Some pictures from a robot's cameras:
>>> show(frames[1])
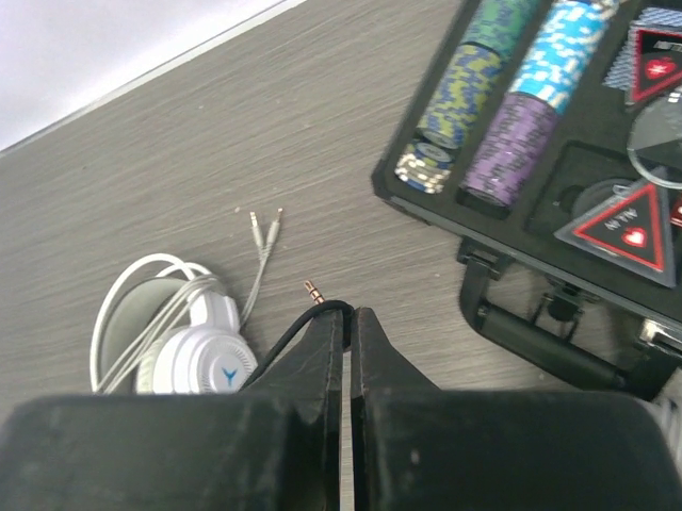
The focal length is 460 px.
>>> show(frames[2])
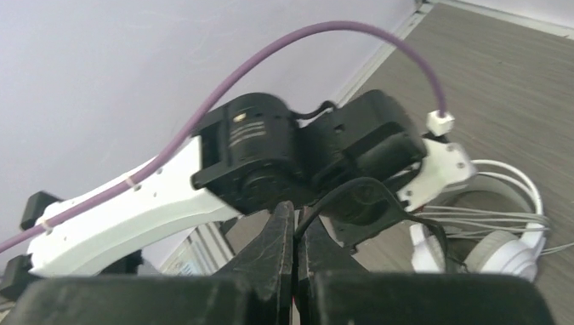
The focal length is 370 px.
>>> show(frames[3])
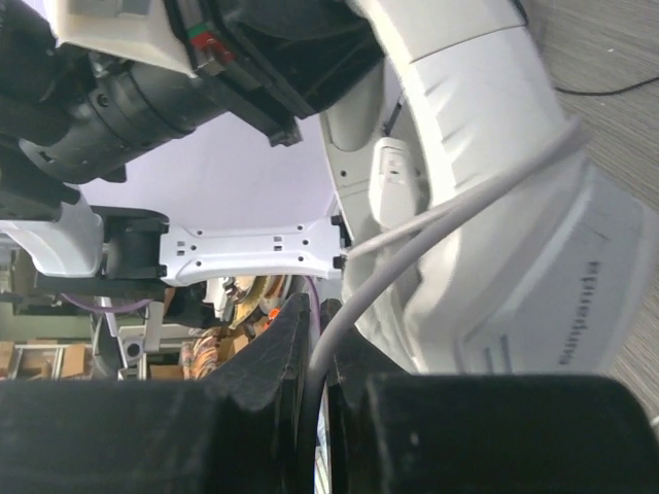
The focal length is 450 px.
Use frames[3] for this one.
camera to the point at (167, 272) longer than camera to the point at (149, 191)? no
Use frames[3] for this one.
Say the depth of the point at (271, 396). approximately 6.5 centimetres
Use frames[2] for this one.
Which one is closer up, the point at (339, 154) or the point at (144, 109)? the point at (339, 154)
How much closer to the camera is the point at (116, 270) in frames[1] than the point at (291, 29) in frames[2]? 19.6 centimetres
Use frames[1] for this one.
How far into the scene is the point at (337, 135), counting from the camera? approximately 44.5 centimetres
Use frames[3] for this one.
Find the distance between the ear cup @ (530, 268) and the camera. approximately 13.1 centimetres
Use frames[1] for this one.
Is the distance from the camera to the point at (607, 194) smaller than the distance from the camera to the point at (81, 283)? yes
